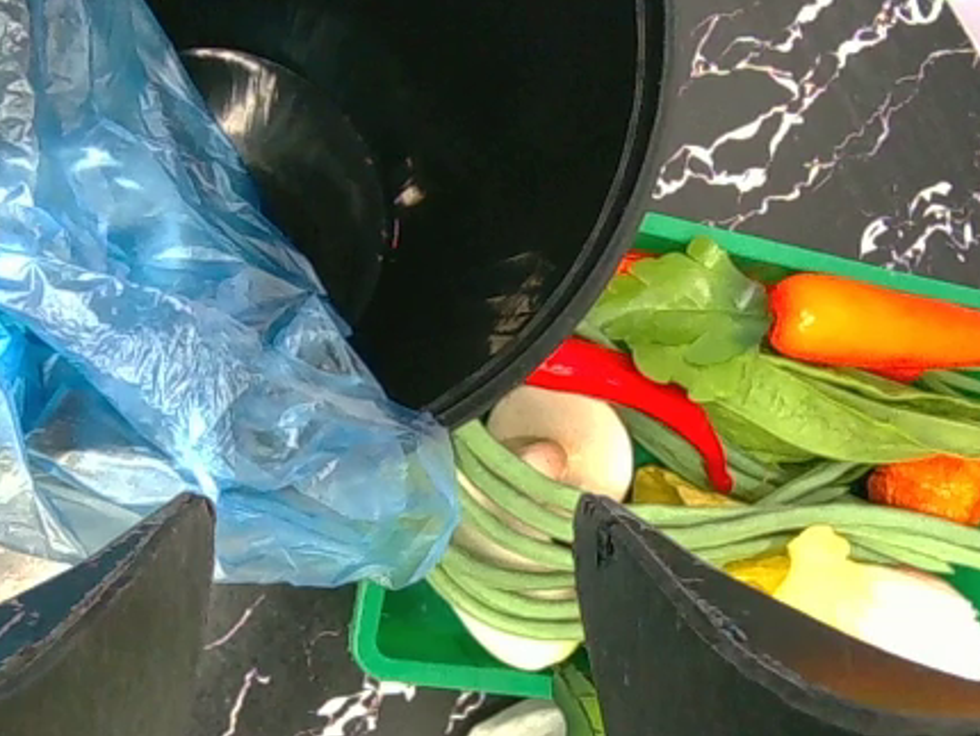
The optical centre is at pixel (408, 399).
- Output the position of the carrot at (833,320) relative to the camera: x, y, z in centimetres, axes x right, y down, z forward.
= 21.6, -4.0, 45.0
